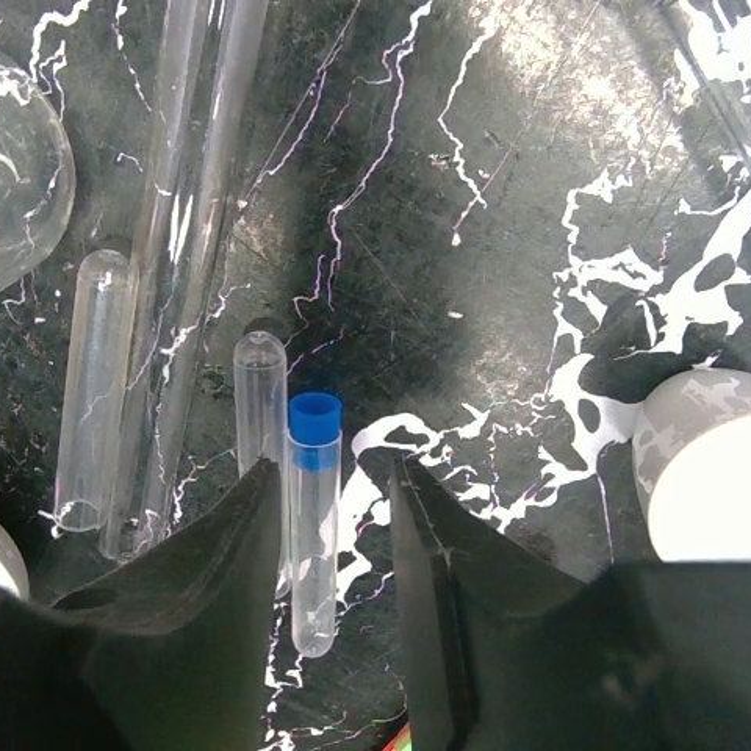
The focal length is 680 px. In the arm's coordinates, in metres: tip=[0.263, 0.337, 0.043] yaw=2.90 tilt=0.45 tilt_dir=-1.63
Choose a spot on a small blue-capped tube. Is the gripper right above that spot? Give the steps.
Small blue-capped tube: pixel (313, 407)
Spot straight below the gripper: (316, 431)
Gap right in the image ≈ -0.002 m
Gap up in the image ≈ 0.004 m
Image right, in the arm's axes = (cos(yaw), sin(yaw)) = (cos(2.90), sin(2.90)) = (-0.971, 0.239)
Image up, in the arm's axes = (-sin(yaw), cos(yaw)) = (-0.239, -0.971)
Move = gap right × image right + gap up × image up = -0.002 × (-0.971, 0.239) + 0.004 × (-0.239, -0.971) = (0.001, -0.004) m
Goal = tip + move = (0.263, 0.337) + (0.001, -0.004) = (0.264, 0.333) m
Distance to move = √(0.001² + (-0.004)²) = 0.004 m
Lined up (within 0.02 m)? 0.004 < 0.02, so yes
